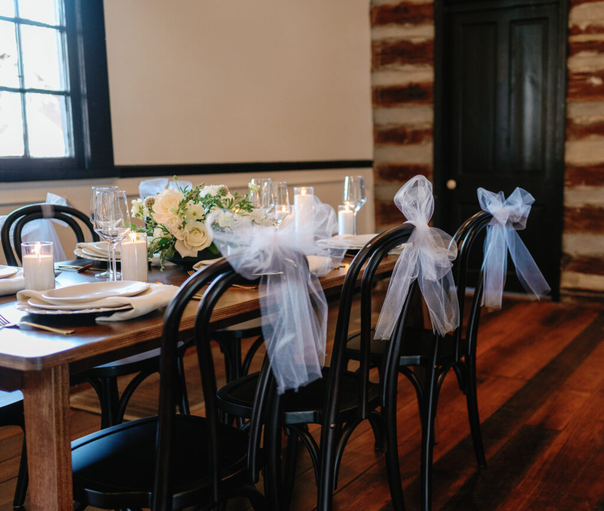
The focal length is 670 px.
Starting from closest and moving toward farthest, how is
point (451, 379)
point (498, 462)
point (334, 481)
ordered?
point (334, 481)
point (498, 462)
point (451, 379)

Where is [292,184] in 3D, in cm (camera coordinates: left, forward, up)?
(7, 473, 50)

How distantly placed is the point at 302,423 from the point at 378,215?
401 cm

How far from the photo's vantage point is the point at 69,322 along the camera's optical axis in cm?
137

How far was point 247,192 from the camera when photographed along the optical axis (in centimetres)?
435

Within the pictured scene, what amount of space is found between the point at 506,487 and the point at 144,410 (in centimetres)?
151

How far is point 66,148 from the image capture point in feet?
11.0

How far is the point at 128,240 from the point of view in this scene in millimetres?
1795

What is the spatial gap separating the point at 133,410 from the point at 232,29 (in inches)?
97.6

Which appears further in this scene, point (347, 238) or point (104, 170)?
point (104, 170)

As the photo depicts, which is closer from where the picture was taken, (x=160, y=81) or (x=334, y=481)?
(x=334, y=481)

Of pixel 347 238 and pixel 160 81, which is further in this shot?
pixel 160 81

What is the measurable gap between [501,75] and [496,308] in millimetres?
3332

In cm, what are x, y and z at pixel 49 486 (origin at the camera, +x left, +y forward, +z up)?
(45, 120, -41)

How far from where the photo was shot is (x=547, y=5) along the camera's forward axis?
185 inches

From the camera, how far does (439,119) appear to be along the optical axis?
5145 mm

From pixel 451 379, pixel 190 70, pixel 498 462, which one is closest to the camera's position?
pixel 498 462

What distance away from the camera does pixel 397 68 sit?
17.2 ft

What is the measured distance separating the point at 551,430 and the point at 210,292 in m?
1.91

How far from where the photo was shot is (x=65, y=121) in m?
3.34

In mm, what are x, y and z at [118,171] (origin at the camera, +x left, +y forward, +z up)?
(966, 3531, 441)

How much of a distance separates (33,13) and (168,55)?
32.6 inches

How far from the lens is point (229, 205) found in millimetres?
1944
